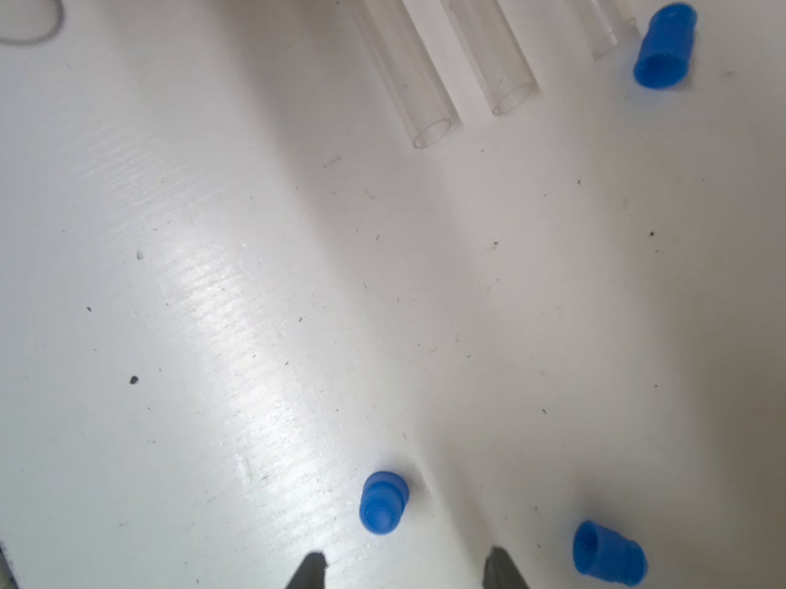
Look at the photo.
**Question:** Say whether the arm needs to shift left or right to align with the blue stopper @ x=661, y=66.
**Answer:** Right.

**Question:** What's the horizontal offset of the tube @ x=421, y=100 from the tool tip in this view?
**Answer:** Right by 0.8 cm.

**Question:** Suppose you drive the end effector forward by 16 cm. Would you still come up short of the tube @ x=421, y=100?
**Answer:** Nope.

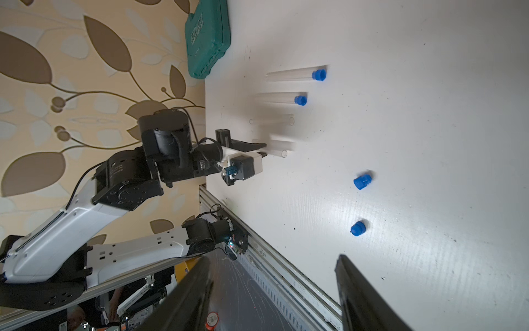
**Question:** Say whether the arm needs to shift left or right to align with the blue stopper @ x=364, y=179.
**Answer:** Right.

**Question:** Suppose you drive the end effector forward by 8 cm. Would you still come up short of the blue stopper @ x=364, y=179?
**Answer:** Yep.

